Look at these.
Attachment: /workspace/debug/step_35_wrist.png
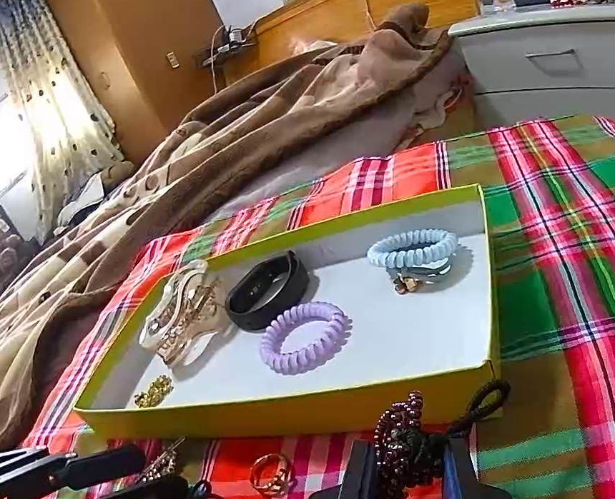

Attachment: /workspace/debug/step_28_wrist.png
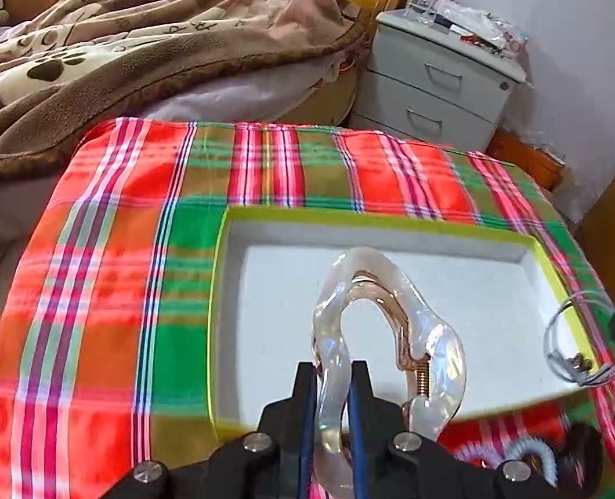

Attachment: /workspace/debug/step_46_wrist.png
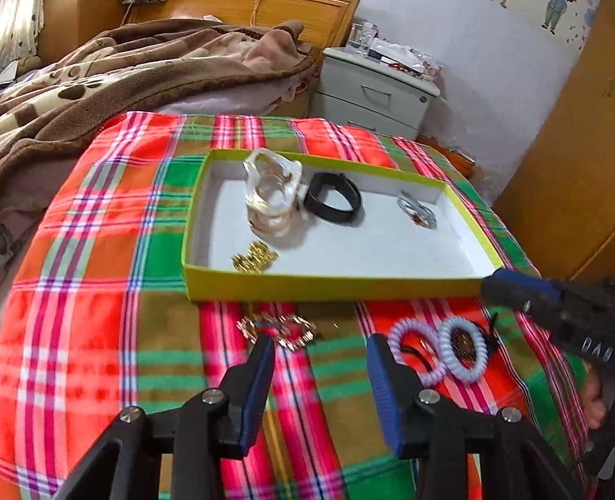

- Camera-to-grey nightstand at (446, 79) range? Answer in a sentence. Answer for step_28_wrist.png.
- The picture puts the grey nightstand at (446, 79) at a depth of 79 cm.
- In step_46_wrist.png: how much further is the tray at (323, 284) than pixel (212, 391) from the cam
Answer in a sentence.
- Taking pixel (212, 391) as the reference, the tray at (323, 284) is farther away by 11 cm.
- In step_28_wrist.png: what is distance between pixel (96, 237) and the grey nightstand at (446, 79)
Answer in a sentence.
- Measured in 3D, the distance from pixel (96, 237) to the grey nightstand at (446, 79) is 86 cm.
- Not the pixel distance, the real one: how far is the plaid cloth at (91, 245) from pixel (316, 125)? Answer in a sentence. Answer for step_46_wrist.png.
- Going straight from the plaid cloth at (91, 245) to pixel (316, 125) covers 33 cm.
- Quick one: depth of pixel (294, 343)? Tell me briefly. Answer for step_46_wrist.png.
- The depth of pixel (294, 343) is 17 cm.
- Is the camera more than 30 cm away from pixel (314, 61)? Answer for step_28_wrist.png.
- Yes
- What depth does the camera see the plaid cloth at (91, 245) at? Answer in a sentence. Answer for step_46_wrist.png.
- Seen from the camera, the plaid cloth at (91, 245) lies at a depth of 18 cm.
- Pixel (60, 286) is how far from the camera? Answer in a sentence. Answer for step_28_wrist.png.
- From where the picture was taken, pixel (60, 286) is about 21 cm away.
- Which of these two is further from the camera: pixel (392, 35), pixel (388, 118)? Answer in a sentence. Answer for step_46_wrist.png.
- Between pixel (392, 35) and pixel (388, 118), the greater distance from the camera belongs to pixel (392, 35).
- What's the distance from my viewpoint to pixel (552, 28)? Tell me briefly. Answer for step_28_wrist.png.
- Pixel (552, 28) is at a depth of 86 cm.
